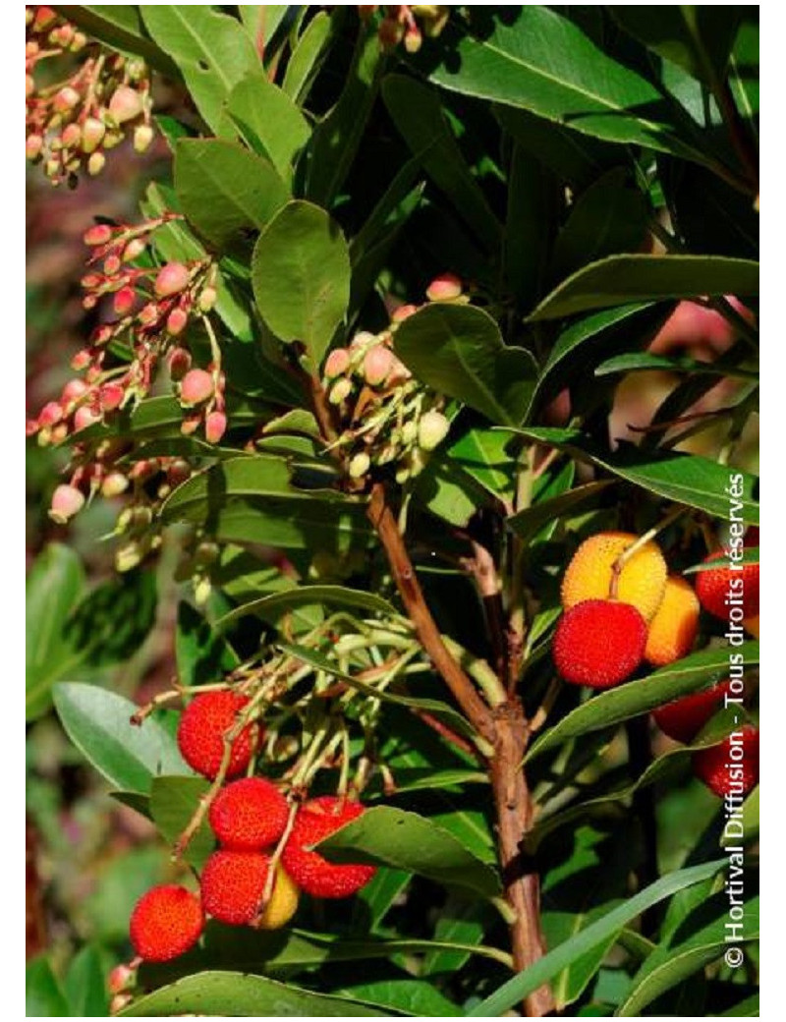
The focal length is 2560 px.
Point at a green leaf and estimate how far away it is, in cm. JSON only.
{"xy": [561, 81], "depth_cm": 51.6}
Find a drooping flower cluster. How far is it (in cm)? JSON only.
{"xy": [386, 399], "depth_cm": 52.8}
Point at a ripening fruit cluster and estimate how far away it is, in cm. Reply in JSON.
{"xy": [245, 840], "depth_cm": 53.4}
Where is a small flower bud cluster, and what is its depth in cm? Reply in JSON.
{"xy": [143, 332], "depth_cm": 52.8}
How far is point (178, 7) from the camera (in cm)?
54.0
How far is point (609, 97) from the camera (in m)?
0.52
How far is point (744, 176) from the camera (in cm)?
51.4
